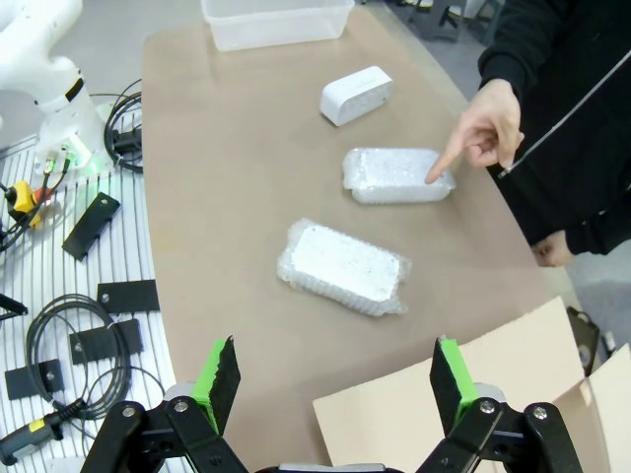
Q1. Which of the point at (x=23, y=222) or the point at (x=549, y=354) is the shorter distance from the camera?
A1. the point at (x=549, y=354)

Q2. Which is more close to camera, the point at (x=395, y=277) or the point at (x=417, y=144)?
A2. the point at (x=395, y=277)

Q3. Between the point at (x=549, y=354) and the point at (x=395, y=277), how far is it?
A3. 8.8 in

